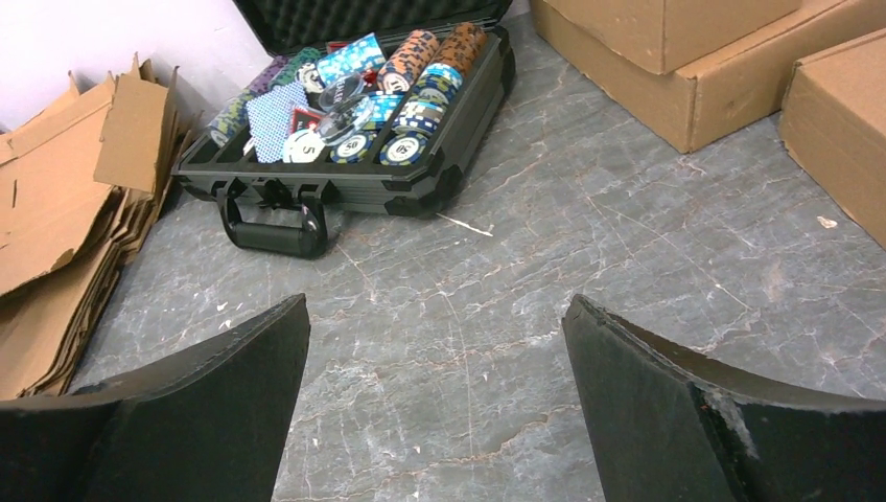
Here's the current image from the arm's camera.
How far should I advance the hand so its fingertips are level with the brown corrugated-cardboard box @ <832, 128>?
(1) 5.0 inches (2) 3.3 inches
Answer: (1)
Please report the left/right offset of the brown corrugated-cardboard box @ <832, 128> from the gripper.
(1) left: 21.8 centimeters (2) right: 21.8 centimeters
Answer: (2)
